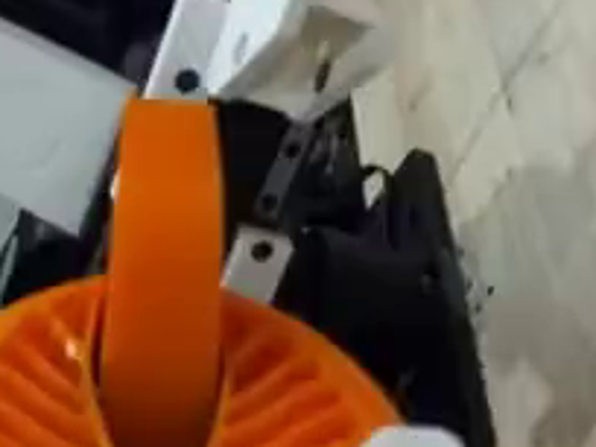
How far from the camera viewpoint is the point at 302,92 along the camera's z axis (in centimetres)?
32.2

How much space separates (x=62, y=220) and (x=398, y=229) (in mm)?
256

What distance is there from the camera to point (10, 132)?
370mm

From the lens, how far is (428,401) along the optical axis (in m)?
0.512

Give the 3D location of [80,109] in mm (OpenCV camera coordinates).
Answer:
(-75, -40, 364)

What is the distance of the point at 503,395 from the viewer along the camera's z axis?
0.476 meters

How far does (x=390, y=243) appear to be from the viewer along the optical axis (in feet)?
1.919

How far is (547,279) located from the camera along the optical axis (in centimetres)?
47.3

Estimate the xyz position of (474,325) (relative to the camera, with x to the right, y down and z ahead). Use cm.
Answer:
(8.0, 4.8, 51.5)

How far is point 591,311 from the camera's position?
440 millimetres

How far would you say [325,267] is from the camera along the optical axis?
511 millimetres

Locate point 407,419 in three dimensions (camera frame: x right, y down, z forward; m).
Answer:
(0.051, 0.094, 0.525)

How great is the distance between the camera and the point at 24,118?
368 millimetres
